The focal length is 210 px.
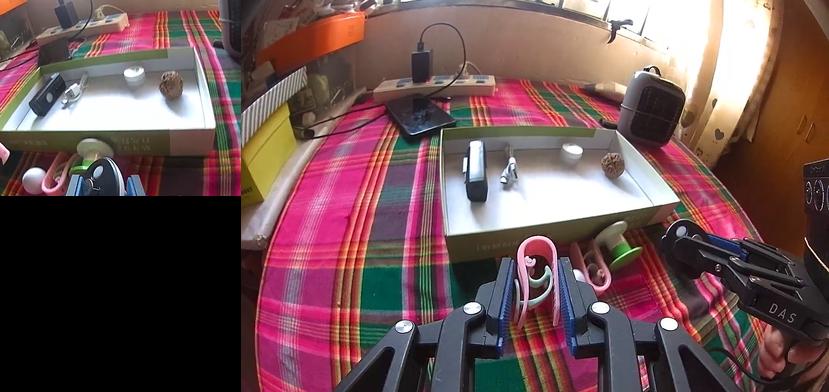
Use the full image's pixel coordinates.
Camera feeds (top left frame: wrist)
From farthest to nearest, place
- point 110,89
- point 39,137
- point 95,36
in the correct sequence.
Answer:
point 95,36 → point 110,89 → point 39,137

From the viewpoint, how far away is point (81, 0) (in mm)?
609

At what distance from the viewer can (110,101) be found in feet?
0.84

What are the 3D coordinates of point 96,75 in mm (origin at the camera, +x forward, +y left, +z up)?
(311, 35, 34)

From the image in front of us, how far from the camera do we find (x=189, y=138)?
0.516 feet

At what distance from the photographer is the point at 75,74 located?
31.7 cm

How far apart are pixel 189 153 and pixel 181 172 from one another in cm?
1.9

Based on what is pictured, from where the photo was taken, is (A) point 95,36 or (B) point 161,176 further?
(A) point 95,36

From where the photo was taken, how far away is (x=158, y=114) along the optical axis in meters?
0.22

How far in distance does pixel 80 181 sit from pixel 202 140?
0.10m

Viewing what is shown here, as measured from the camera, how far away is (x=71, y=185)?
3.90 inches

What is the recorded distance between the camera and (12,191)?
0.583ft

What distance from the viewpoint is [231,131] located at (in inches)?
7.17

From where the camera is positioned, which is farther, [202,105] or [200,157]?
[202,105]

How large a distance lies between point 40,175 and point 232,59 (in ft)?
0.99

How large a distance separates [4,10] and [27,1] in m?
0.14

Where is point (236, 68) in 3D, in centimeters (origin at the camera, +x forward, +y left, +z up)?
(26.4, -16.8, 4.9)
